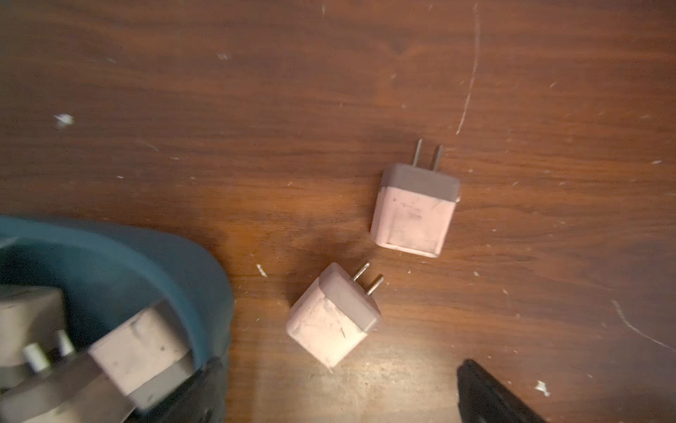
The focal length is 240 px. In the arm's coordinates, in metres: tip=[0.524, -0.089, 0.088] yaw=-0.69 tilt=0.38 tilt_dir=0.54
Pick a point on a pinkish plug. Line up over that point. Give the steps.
Pinkish plug: pixel (334, 314)
Where the gripper would land: (329, 309)
Offset right in the picture ≈ 0.003 m
Offset up in the picture ≈ -0.002 m
Picture right, in the arm's axes = (cos(yaw), sin(yaw)) = (cos(-0.69), sin(-0.69)) = (0.771, -0.637)
Picture up, in the arm's axes = (-sin(yaw), cos(yaw)) = (0.637, 0.771)
Move = offset right · picture right + offset up · picture up = 0.003 · (0.771, -0.637) + (-0.002) · (0.637, 0.771) = (0.001, -0.003) m
New position = tip + move = (0.524, -0.089) + (0.001, -0.003) = (0.525, -0.092) m
Distance to move = √(0.001² + (-0.003)²) = 0.003 m
Lined up before the move (within 0.02 m)? 0.003 < 0.02, so yes
